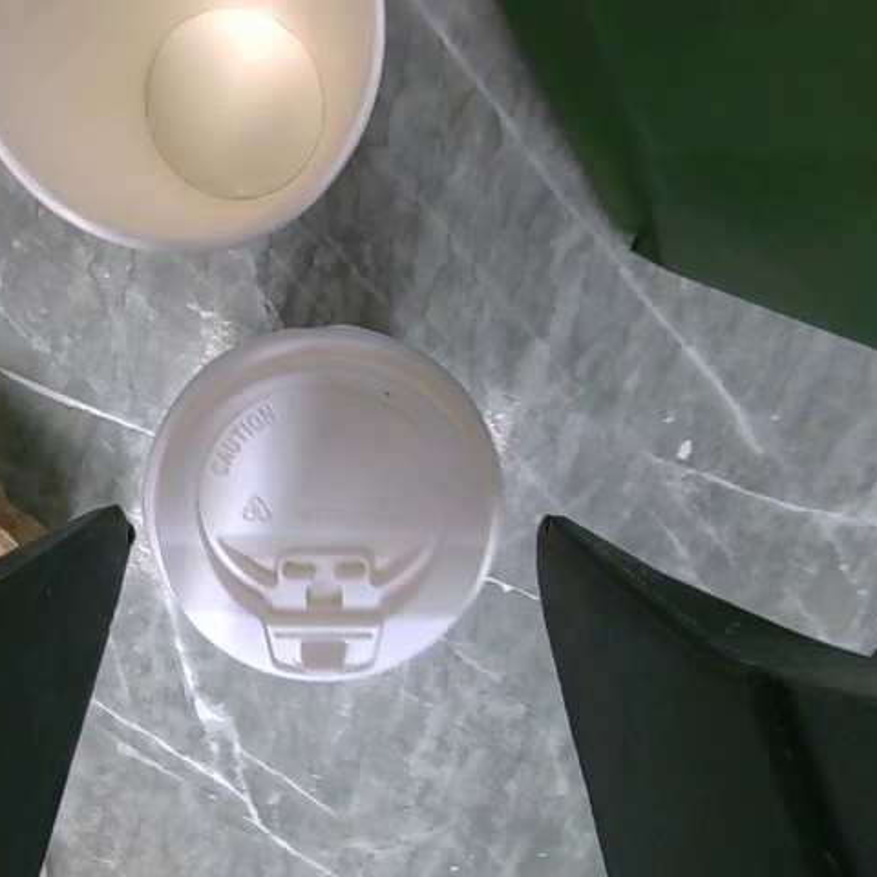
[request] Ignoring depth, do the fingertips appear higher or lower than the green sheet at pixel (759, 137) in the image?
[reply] Lower.
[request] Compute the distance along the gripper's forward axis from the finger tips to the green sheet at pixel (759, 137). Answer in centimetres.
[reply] 7.6 cm.
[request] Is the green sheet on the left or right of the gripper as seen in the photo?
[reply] Right.
